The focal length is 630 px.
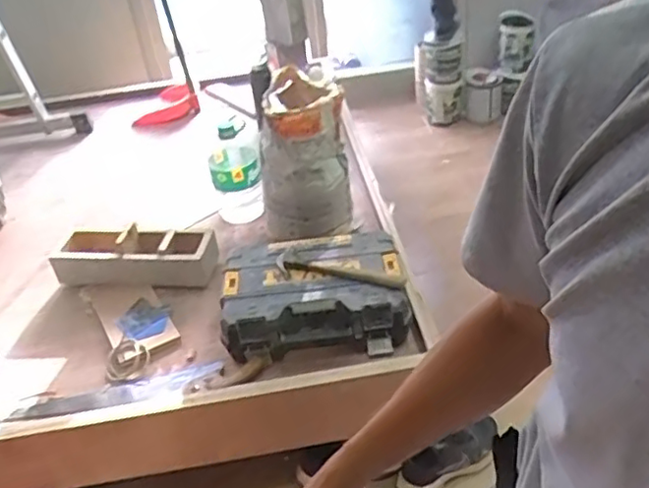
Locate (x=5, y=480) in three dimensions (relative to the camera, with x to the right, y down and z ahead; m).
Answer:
(-0.651, 0.482, 1.282)

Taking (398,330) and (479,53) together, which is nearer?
(398,330)

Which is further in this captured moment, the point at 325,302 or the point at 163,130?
the point at 163,130

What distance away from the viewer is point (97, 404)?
129.4cm

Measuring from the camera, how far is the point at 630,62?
26.0 cm

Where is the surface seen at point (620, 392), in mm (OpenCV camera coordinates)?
(123, 61, 261)

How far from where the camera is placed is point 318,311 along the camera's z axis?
1.36 m

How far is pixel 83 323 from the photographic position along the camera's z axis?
1.46m

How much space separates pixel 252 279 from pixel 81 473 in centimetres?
54.2

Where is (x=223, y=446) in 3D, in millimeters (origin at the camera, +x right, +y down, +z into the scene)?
(-216, 432, 1344)

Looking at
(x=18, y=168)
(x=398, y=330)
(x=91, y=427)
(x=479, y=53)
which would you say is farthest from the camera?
(x=479, y=53)

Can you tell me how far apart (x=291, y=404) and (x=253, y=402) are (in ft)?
0.27

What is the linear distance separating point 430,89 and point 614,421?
96.88 inches

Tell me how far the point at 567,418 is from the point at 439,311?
5.856 ft

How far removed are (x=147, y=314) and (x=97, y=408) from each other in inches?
10.26

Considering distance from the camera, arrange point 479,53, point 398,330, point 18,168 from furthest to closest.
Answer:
point 479,53, point 18,168, point 398,330

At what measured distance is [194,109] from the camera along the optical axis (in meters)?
1.95

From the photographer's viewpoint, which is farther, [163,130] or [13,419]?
[163,130]

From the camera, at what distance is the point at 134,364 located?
1.37 meters

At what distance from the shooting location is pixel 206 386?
129.6 centimetres

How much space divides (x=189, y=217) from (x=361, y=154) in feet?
2.44

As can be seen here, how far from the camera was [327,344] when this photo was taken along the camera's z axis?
1.34m

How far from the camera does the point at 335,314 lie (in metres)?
1.36
